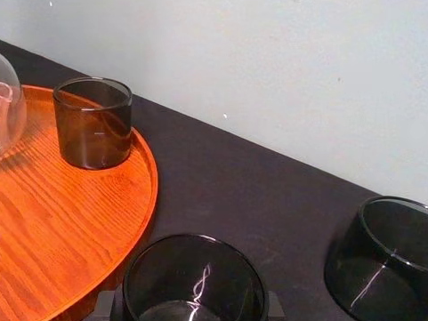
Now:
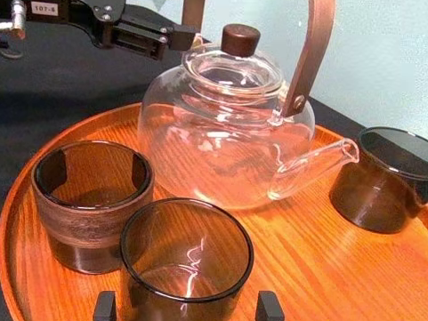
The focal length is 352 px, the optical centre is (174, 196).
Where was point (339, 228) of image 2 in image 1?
[61, 172]
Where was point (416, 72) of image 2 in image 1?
[142, 33]
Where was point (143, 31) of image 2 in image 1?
out of view
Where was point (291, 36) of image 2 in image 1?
[48, 17]
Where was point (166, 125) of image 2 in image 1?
out of view
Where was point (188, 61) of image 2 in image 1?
out of view
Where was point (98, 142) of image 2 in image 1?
out of view
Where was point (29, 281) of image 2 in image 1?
out of view
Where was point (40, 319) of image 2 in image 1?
out of view
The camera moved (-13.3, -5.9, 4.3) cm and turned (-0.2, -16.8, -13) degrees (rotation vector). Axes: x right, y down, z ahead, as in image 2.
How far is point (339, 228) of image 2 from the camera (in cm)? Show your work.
In image 1: (61, 172)
Lens distortion: small
With the camera's turn undone = (61, 172) rotated by (0.2, 16.8, 13) degrees = (175, 160)
Parallax in x = 175 - 339 = -164 px
Pixels from centre = 175 - 174 = 1 px
Depth = (focal length * move right - pixels from centre * move ahead) / parallax = (352 * (-13.3) - 1 * 4.3) / (-164) = (-4681.6 - 4.3) / (-164) = -4685.9 / (-164) = 28.6 cm
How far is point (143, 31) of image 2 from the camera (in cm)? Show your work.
In image 1: out of view, so can't triangulate
Depth by eye: about 26.1 cm
